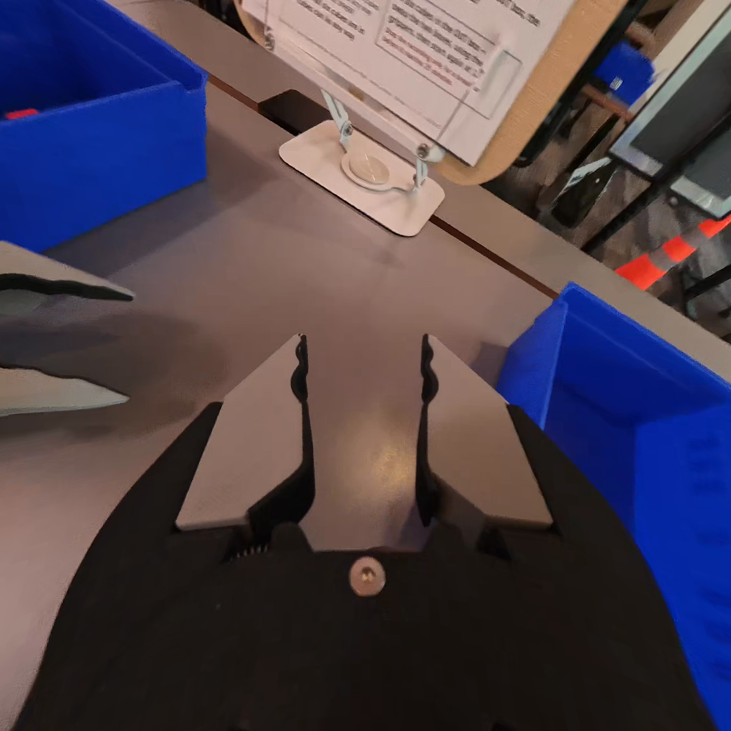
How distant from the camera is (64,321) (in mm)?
248

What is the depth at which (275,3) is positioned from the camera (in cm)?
29.5

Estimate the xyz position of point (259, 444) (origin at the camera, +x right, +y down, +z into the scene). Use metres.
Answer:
(-0.027, 0.020, 0.078)

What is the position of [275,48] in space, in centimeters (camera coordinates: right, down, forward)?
(-9.0, -31.7, 30.7)

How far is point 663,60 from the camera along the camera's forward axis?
9.103ft

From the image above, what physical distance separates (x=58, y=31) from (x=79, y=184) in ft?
0.751

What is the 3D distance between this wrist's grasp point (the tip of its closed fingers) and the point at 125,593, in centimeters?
12.1

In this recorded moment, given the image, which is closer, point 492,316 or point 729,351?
point 492,316

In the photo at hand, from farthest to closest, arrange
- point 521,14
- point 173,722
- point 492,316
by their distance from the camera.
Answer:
point 492,316
point 521,14
point 173,722

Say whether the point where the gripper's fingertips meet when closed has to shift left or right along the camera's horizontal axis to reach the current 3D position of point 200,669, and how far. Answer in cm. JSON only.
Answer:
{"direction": "left", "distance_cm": 2.1}

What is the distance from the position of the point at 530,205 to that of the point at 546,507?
267.8 centimetres

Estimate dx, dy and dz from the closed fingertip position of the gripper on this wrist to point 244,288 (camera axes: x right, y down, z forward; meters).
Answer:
(-0.122, -0.063, 0.159)

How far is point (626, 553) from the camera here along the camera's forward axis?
0.186ft

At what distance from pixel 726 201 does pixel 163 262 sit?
2.990 ft

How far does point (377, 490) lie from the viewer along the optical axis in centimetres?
25.9

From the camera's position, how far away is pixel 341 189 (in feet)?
1.397

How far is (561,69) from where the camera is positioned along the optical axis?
0.789 feet

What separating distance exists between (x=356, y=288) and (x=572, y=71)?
250 millimetres

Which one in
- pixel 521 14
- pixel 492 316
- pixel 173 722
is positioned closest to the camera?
pixel 173 722

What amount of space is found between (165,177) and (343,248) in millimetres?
196

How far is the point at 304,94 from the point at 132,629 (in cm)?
68.9

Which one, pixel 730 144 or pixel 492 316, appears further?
pixel 730 144

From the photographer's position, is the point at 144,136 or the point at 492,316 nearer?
the point at 144,136

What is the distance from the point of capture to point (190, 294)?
291mm

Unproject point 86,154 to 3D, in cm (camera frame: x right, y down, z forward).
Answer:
(-21.8, -16.5, 23.9)

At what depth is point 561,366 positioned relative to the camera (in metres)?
0.364

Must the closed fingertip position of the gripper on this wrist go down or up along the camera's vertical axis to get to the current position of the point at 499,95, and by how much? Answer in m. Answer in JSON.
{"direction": "up", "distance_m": 0.217}
